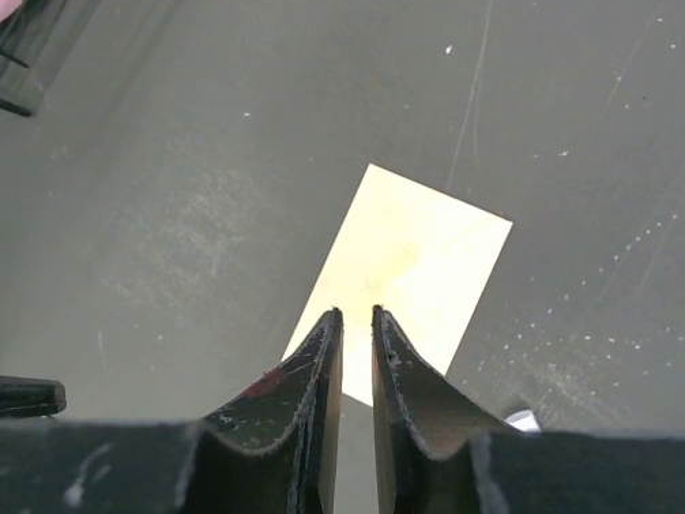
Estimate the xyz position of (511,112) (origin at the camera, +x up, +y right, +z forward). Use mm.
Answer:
(105, 122, 378)

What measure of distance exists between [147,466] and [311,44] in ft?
1.36

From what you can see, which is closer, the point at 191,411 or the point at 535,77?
the point at 535,77

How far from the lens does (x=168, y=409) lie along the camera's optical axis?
41.7cm

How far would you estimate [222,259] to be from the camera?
414 mm

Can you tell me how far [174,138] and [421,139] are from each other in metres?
0.19

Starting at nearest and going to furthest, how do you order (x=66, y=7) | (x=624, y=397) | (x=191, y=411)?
(x=624, y=397), (x=191, y=411), (x=66, y=7)

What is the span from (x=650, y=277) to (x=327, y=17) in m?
0.30

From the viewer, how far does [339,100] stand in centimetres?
40.2

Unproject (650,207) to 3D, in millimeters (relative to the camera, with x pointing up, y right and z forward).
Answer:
(34, 214, 357)

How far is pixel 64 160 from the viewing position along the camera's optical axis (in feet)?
1.45

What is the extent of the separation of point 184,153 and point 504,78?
9.86 inches

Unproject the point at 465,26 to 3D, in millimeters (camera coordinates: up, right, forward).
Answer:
(171, 91, 387)

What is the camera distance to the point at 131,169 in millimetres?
431

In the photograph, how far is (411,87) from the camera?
392 millimetres

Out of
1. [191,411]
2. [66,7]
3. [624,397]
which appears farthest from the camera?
[66,7]

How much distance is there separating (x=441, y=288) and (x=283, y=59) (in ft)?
0.70

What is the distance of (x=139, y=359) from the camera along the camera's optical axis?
423 mm

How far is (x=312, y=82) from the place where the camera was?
407 mm

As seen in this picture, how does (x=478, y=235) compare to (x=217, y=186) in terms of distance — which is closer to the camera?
(x=478, y=235)

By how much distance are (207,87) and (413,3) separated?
0.17 meters

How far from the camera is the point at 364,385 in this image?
38.8cm

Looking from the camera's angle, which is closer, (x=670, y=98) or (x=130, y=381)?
(x=670, y=98)
